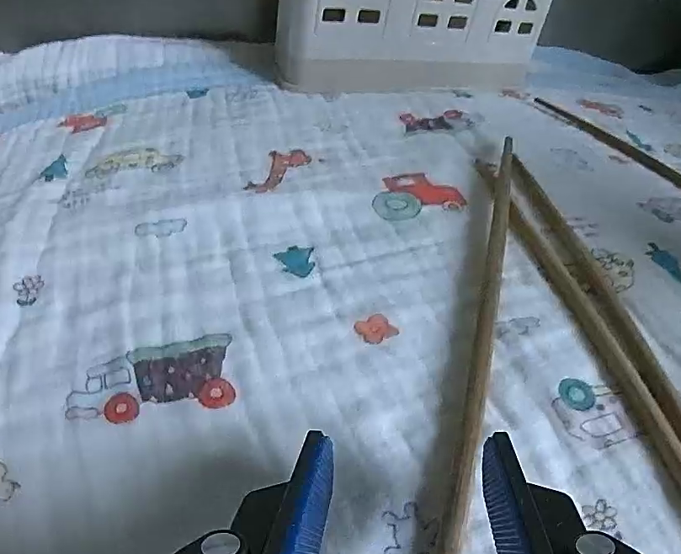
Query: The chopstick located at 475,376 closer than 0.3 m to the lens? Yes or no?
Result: yes
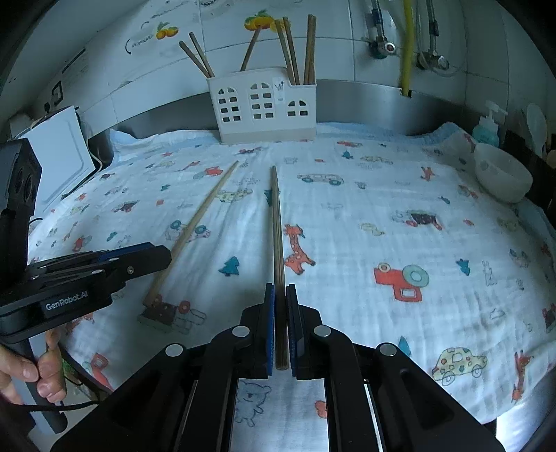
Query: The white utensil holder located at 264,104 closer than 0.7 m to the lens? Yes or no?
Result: yes
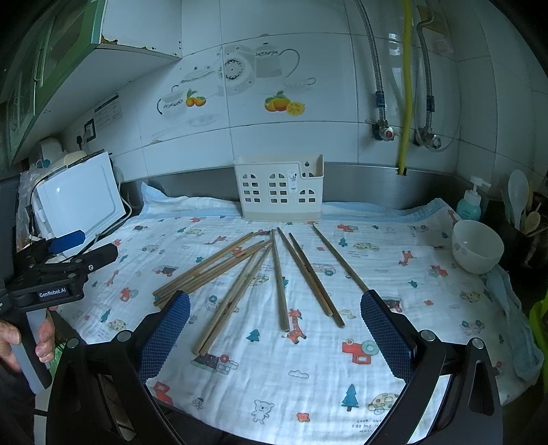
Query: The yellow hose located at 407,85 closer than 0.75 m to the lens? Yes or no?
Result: yes
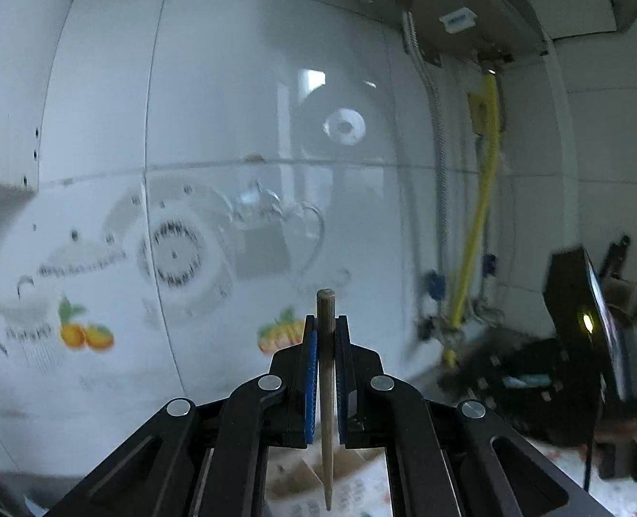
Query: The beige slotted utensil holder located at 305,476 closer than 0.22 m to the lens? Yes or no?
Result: no
